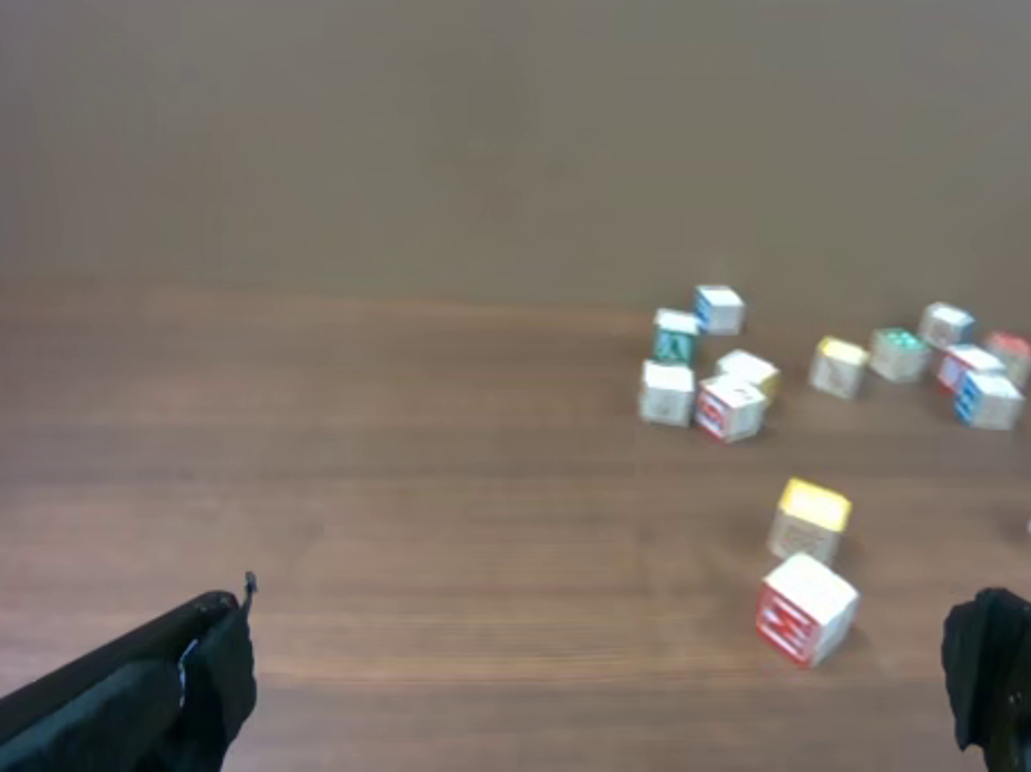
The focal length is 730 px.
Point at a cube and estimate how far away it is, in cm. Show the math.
Position in the image: (809, 599)
Edge pixels: (775, 647), (831, 571)
Size in pixels = sqrt((831 - 775)**2 + (647 - 571)**2) = 94 px
Actual size ~ 4.2 cm
Depth = focal length * actual size / size in pixels = 730 * 4.2 / 94 = 32.6 cm
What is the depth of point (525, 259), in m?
0.61
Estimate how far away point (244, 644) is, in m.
0.10
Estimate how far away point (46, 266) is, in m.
0.57
